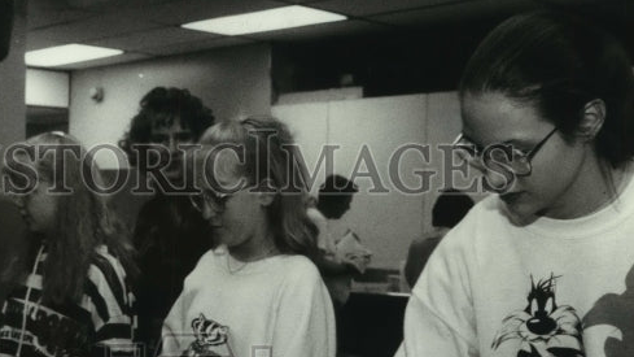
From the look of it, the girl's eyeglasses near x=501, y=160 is two hundred thirteen centimetres from the camera.
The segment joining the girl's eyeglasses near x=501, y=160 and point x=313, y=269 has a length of thirty-four centimetres.
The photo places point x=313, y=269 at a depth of two hundred thirty-three centimetres.
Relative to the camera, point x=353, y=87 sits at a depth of two hundred twenty-eight centimetres.
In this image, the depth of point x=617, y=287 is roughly two hundred thirteen centimetres.
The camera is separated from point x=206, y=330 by two hundred thirty-five centimetres.
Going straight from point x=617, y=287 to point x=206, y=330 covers sixty-one centimetres.
